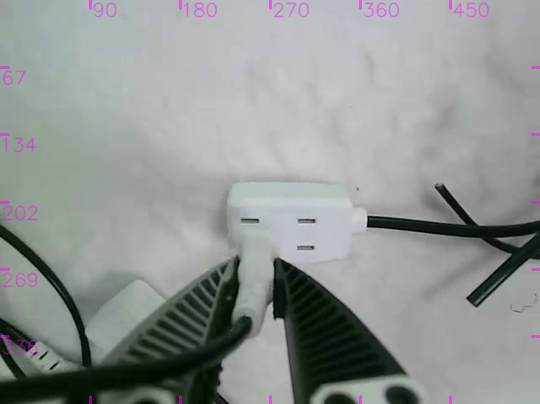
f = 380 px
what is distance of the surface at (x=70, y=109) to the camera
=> 0.167 metres.
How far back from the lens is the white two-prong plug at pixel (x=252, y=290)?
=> 0.115 metres.
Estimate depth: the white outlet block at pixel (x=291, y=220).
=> 0.162 metres.
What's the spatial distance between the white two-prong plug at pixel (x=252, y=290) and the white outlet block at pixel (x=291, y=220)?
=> 0.052 metres.
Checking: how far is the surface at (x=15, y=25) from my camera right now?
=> 0.157 metres.
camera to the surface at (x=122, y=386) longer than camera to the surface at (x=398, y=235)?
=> No.
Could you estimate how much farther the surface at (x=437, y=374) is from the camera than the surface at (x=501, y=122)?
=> 0.045 metres.
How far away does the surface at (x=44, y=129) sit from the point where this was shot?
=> 0.169 metres.
